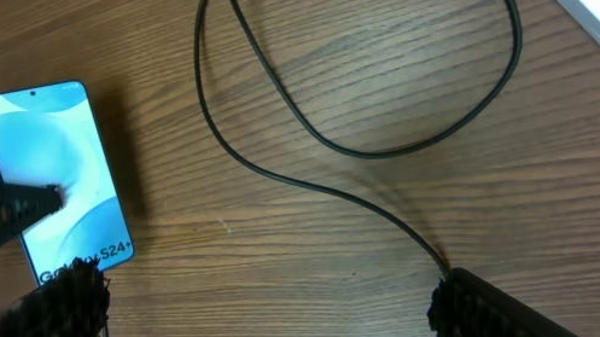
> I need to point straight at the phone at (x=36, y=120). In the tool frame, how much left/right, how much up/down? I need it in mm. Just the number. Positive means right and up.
(-185, -35)
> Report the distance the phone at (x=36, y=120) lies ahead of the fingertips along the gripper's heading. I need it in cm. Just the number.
20.2
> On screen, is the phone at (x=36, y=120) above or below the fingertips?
above
